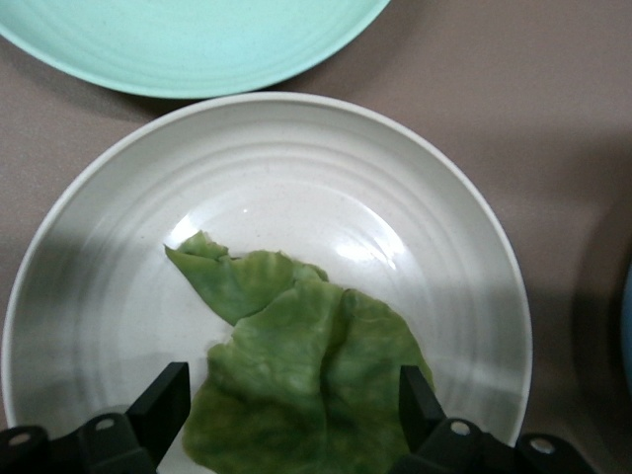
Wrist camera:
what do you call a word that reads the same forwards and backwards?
it's called a palindrome.
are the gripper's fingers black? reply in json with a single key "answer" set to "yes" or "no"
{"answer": "yes"}
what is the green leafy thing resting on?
it's resting on the off-white plate.
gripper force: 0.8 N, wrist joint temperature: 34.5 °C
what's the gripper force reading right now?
the gripper force reads 0.8 N.
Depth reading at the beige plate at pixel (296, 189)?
16.1 cm.
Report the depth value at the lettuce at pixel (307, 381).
14.2 cm.
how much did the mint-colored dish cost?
can't tell from the photo
